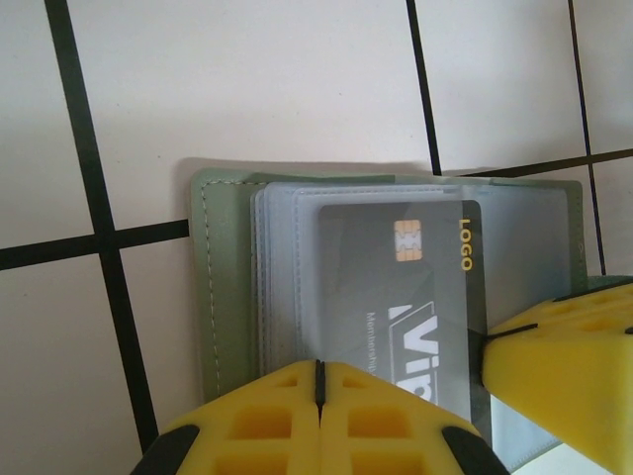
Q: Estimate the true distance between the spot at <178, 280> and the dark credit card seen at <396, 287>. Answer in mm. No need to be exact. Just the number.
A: 55
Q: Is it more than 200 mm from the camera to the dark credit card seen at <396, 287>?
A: No
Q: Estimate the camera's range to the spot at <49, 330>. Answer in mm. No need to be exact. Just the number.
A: 76
